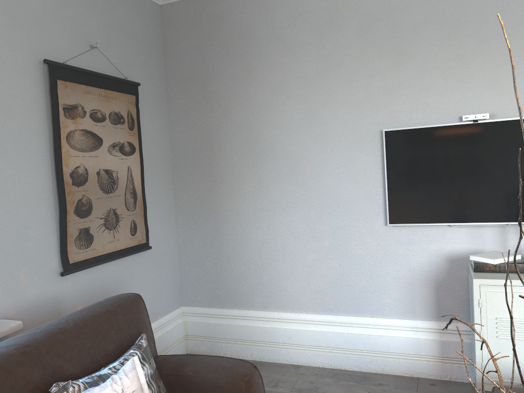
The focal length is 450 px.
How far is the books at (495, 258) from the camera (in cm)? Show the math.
Edge pixels: (469, 257), (521, 257)
Actual size ≈ 27.9 cm
Size in pixels = 521 − 469 = 52 px
Distance = focal length × actual size / size in pixels = 450 × 27.9 / 52 = 241.4 cm
